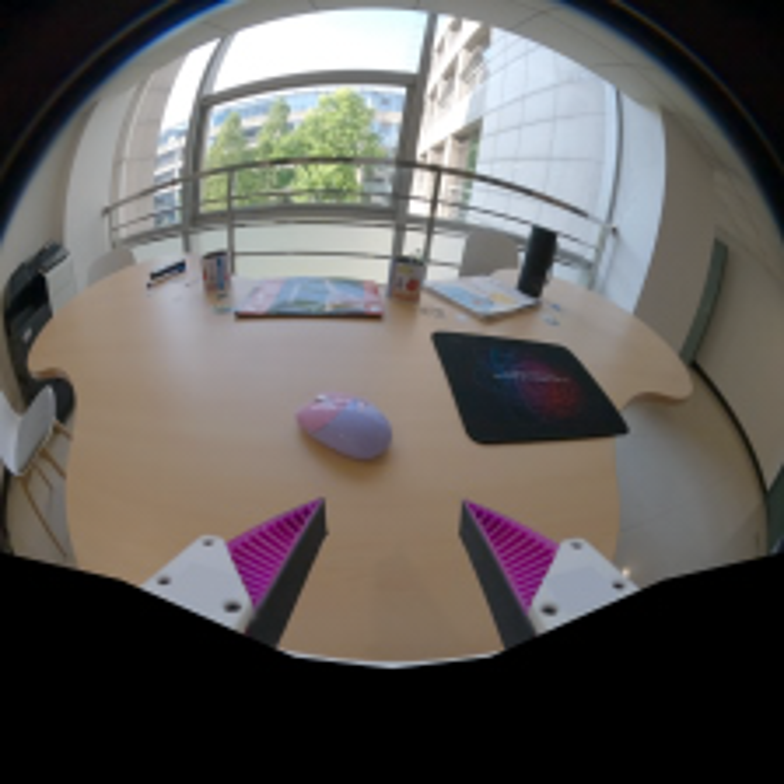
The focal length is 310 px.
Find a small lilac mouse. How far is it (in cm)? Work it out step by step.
Location: (348, 425)
Opposite edges: (309, 405), (387, 445)
Span in pixels = sqrt((387 - 309)^2 + (445 - 405)^2) = 88 px
Physical span ≈ 8.7 cm
Distance = focal length * physical span / span in pixels = 310 * 8.7 / 88 = 30.6 cm
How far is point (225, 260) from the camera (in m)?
0.574
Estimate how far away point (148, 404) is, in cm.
30.4
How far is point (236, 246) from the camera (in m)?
1.717
